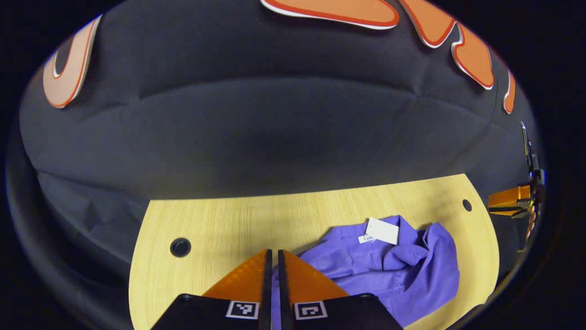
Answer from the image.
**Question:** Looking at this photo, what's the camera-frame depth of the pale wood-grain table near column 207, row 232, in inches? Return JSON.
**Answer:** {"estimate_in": 13.8}

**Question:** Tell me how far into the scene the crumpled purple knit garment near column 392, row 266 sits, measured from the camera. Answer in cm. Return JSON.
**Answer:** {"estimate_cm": 27.7}

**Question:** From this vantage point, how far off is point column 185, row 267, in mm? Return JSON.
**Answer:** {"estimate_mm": 274}

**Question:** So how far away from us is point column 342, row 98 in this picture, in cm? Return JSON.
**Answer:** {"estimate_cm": 20.3}

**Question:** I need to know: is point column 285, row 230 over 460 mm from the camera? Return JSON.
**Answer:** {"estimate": false}

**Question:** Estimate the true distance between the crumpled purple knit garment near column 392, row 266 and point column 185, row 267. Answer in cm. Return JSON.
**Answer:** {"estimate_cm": 44.4}

